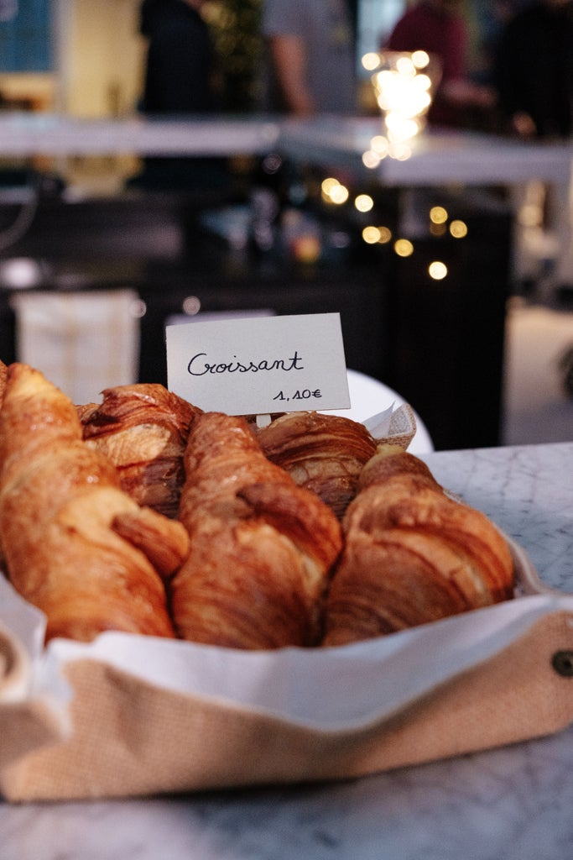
I'm about to grab the croissant at (x=249, y=544). How wide is it? Measure in inches. Answer: About 2.5 inches.
Depth check: which is nearer the camera, the handwritten price card at (x=259, y=364) or the croissant at (x=249, y=544)? Answer: The croissant.
Sanity check: how long is the handwritten price card at (x=259, y=364) really? Measure in inches. Answer: About 3.7 inches.
Could you work out the distance between the croissant at (x=249, y=544) and the handwritten price card at (x=259, y=364)? Measure in inches. Answer: About 7.2 inches.
